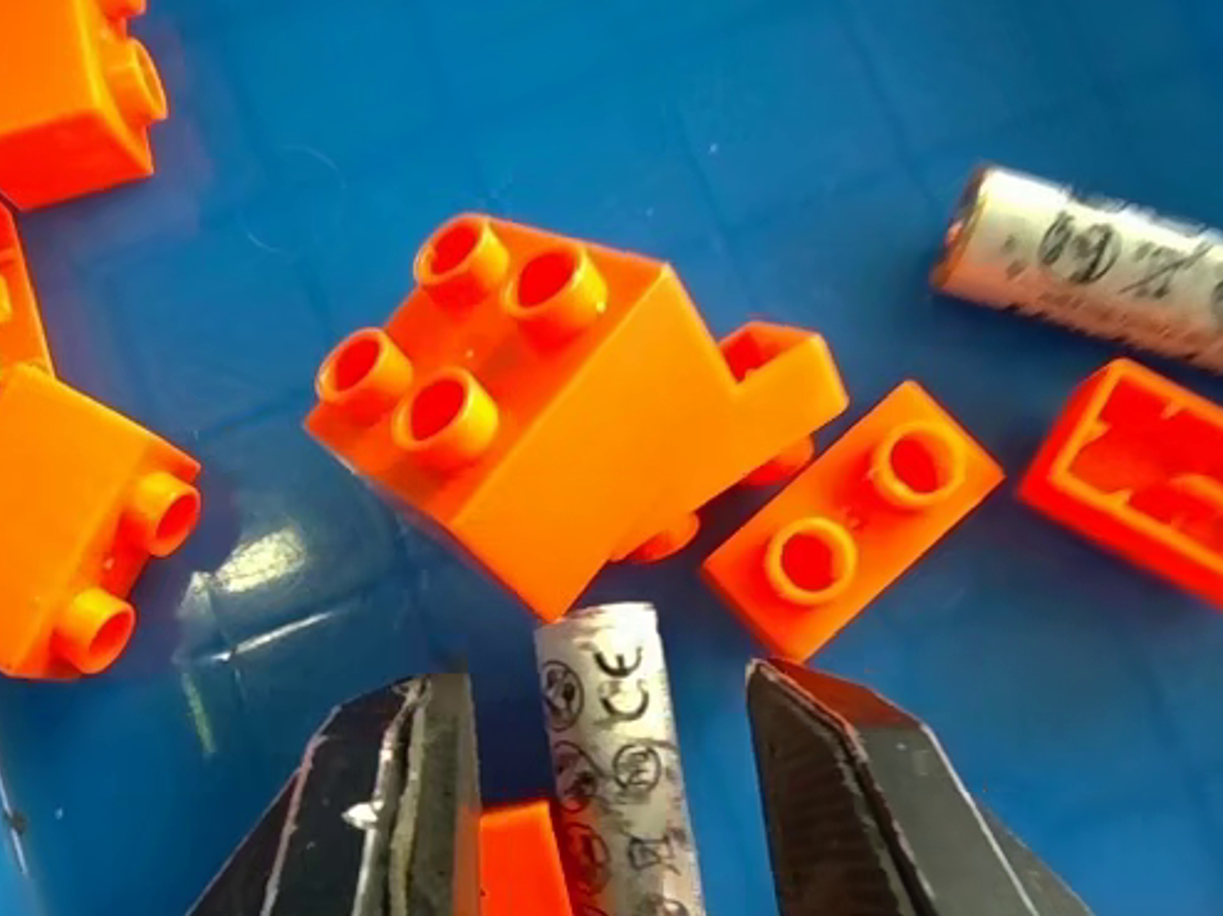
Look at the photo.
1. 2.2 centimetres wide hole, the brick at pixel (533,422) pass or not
No
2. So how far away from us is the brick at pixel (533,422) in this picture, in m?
0.088 metres
